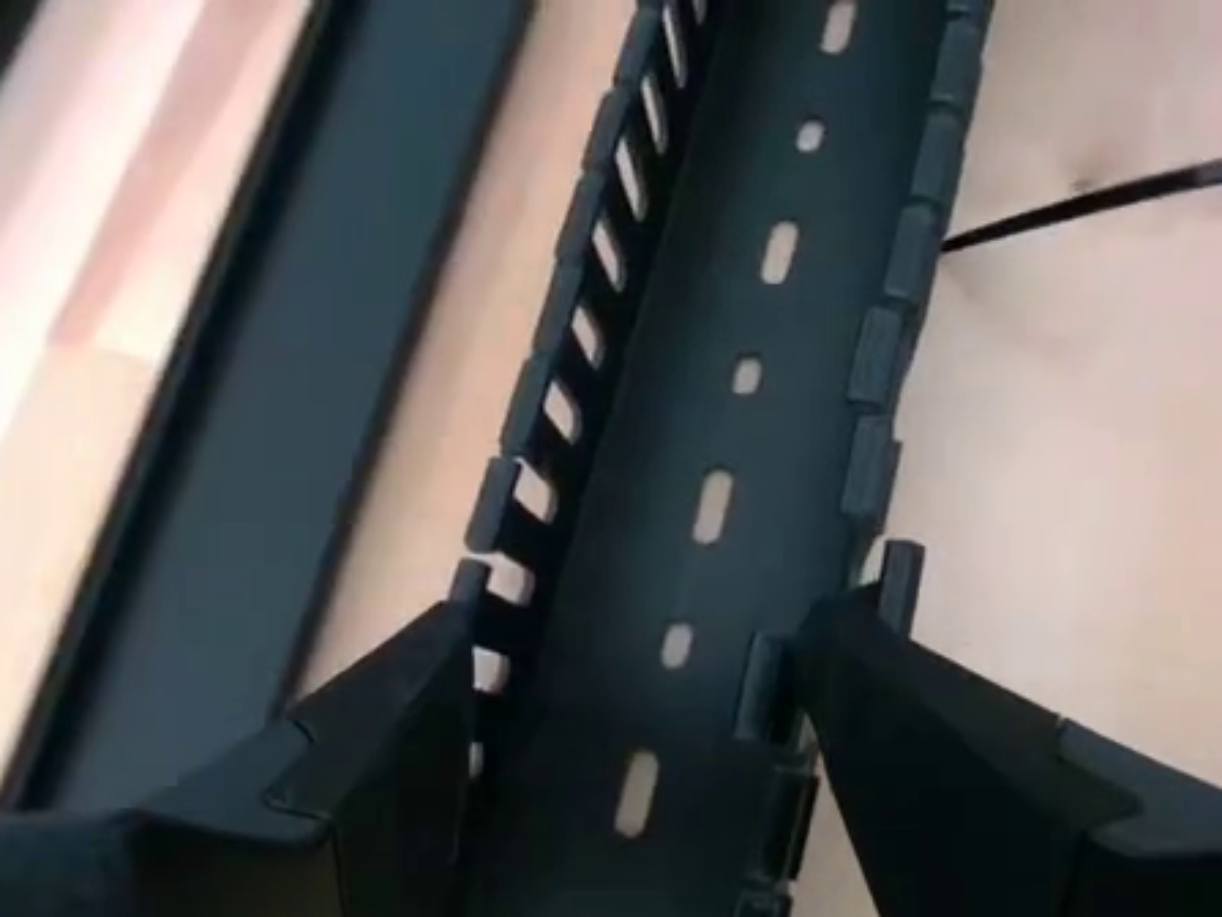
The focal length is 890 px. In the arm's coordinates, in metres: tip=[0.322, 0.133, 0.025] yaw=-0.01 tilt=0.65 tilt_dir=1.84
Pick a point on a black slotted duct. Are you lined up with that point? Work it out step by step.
Black slotted duct: at (735, 492)
Where the gripper would land if lowered straight down: (667, 660)
Offset right in the picture ~ 0.011 m
Offset up in the picture ~ 0.022 m
Picture right, in the arm's axes = (cos(yaw), sin(yaw)) = (cos(-0.01), sin(-0.01)) = (1.000, -0.010)
Picture up, in the arm's axes = (-sin(yaw), cos(yaw)) = (0.010, 1.000)
Move = offset right * picture right + offset up * picture up = 0.011 * (1.000, -0.010) + 0.022 * (0.010, 1.000) = (0.011, 0.022) m
Target = tip + move = (0.322, 0.133) + (0.011, 0.022) = (0.333, 0.155) m
Distance to move = sqrt(0.011**2 + 0.022**2) = 0.025 m
Lined up (within 0.02 m)? 0.025 >= 0.02, so no
